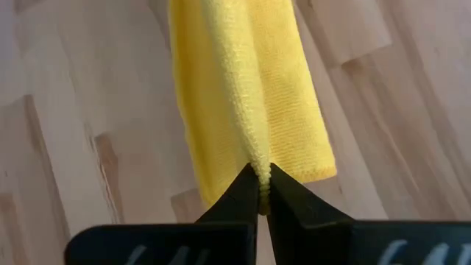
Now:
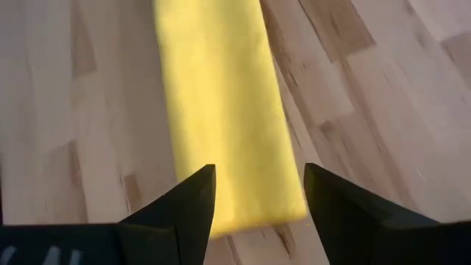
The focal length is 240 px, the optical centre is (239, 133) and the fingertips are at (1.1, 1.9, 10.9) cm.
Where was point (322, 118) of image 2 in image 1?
[348, 55]
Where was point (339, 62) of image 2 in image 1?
out of view
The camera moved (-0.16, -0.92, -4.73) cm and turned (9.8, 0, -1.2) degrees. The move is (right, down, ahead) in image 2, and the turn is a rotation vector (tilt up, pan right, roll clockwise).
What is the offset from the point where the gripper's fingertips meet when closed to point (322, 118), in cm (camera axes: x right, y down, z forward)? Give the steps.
Same point in image 1: (348, 55)
Lens distortion: small
Corrected for the turn = (348, 55) rotated by (-9.8, 0, 1.2) degrees = (345, 101)
Shift in x = 345 - 322 = 23 px
Pixels from centre = 345 - 239 = 106 px
Depth = (focal length * move right - pixels from centre * move ahead) / shift = (240 * (-0.16) - 106 * (-4.73)) / 23 = (-38.4 - (-501.38)) / 23 = 462.98 / 23 = 20.1 cm
Right of the camera = (x - centre x) * depth / focal length = (322 - 239) * 20.1 / 240 = 7.0 cm
Down from the camera = (y - centre y) * depth / focal length = (118 - 133) * 20.1 / 240 = -1.3 cm
Offset = (right, down, depth) - fingertips = (7.0, -1.3, 20.1) - (1.1, 1.9, 10.9) = (5.9, -3.2, 9.2) cm
Between the fingers? no
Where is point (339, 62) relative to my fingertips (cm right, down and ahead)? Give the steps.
Same point in image 1: out of view, so can't triangulate
Estimated depth ~ 21.5 cm
Right of the camera = (x - centre x) * depth / focal length = (339 - 239) * 21.5 / 240 = 9.0 cm
Down from the camera = (y - centre y) * depth / focal length = (62 - 133) * 21.5 / 240 = -6.4 cm
Offset = (right, down, depth) - fingertips = (9.0, -6.4, 21.5) - (1.1, 1.9, 10.9) = (7.9, -8.3, 10.6) cm
Between the fingers? no
